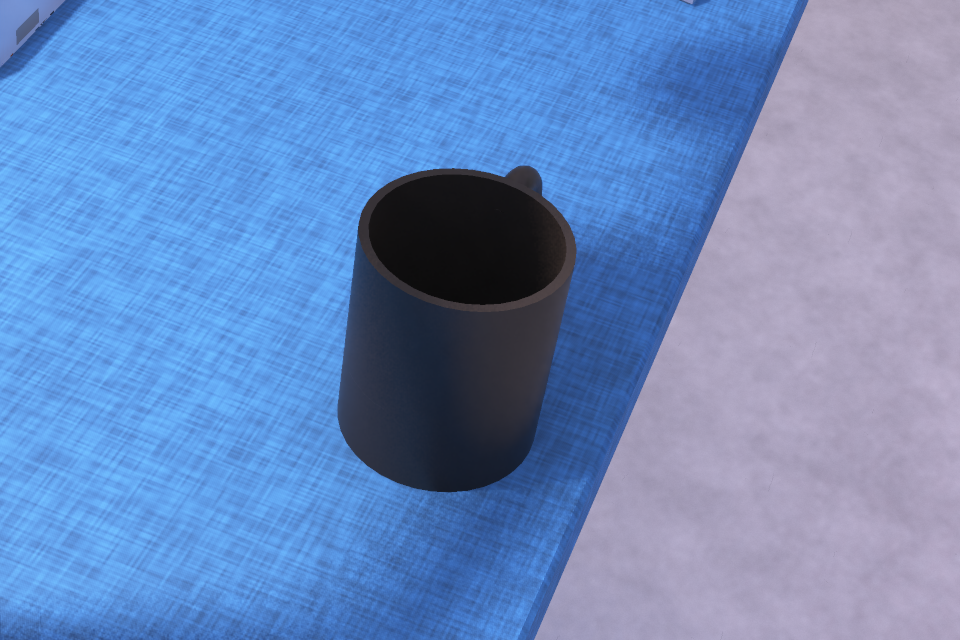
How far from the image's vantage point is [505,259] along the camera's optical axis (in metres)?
0.541

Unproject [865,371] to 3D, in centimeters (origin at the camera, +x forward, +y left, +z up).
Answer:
(152.7, -34.7, -4.6)

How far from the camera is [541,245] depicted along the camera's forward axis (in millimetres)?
525

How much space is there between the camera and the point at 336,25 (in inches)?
28.03

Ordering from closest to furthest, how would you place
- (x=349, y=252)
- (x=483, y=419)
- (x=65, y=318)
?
1. (x=483, y=419)
2. (x=65, y=318)
3. (x=349, y=252)

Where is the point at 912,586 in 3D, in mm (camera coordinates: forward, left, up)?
(1348, -344, -212)

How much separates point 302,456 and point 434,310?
8.2 cm

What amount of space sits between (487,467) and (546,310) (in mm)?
63

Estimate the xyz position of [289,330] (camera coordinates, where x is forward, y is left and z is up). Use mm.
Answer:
(574, 64, -4)

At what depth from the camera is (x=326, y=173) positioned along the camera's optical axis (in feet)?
2.095

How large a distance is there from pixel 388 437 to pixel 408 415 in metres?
0.014

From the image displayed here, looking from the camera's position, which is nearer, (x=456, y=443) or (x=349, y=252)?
(x=456, y=443)

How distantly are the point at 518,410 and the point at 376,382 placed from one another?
44mm

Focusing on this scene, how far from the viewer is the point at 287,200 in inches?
24.57

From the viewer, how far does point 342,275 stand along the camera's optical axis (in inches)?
23.54

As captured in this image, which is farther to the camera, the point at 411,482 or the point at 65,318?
the point at 65,318

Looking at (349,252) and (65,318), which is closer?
(65,318)

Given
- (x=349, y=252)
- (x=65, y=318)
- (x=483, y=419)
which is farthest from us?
(x=349, y=252)

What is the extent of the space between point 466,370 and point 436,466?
4.2 centimetres

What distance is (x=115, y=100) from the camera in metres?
0.654

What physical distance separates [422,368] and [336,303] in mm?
99

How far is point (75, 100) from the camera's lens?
65.0cm

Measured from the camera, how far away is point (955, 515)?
1411mm
